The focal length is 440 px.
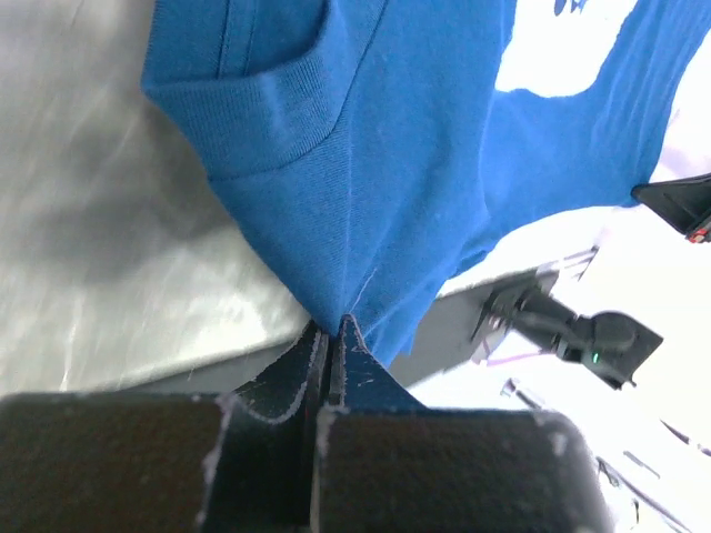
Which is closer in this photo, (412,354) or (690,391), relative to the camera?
(412,354)

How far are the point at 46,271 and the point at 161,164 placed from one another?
0.051m

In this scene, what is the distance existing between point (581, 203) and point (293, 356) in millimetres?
445

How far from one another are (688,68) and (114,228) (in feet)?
2.029

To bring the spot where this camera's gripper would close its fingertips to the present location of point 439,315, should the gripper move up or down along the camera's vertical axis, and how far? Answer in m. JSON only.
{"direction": "down", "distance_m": 0.025}

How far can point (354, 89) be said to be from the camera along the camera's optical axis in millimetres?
171

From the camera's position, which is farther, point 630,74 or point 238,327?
point 630,74

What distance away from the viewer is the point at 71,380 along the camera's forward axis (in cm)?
17.0

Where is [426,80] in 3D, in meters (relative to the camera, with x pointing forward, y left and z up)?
(0.192, -0.032, 0.084)

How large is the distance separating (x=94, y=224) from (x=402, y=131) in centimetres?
13.0

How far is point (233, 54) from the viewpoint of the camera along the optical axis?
0.131 metres

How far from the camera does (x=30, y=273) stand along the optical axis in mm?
138

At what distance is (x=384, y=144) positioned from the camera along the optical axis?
0.195m

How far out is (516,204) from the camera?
35.4 centimetres

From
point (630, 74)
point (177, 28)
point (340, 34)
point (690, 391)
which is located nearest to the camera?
point (177, 28)

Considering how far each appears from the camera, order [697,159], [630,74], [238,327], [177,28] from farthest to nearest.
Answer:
[697,159] → [630,74] → [238,327] → [177,28]

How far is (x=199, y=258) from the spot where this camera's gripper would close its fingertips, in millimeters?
69

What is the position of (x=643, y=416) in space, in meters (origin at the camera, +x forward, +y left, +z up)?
(0.716, -0.483, -0.246)

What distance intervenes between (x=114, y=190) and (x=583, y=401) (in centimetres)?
83.3

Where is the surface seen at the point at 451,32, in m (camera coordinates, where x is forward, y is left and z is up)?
(0.186, -0.042, 0.102)

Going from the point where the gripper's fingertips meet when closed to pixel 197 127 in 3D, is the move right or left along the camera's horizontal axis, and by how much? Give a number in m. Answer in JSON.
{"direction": "left", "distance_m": 0.042}

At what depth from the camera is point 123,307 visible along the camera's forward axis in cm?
16.8

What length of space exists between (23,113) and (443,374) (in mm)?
469

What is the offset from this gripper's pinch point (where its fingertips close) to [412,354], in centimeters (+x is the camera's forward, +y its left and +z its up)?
(25.3, -6.0, -6.1)

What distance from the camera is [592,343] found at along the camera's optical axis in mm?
460

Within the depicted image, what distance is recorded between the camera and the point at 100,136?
0.129 metres

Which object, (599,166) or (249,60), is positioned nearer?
(249,60)
